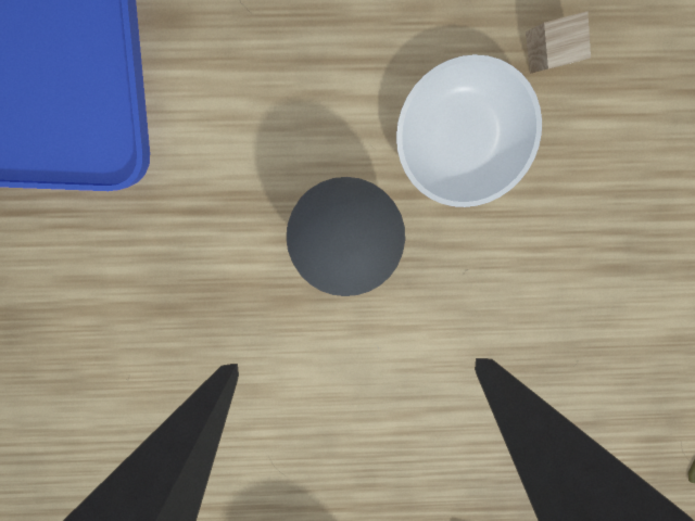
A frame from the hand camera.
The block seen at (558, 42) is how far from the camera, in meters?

Its depth is about 0.223 m.

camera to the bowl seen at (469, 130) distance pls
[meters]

Its depth is about 0.253 m.

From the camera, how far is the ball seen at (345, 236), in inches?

It's about 8.1 in away.

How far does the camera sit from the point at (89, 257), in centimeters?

27.4 cm, roughly.

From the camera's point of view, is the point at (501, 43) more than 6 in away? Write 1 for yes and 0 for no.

1

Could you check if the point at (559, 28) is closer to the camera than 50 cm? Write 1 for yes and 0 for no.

1

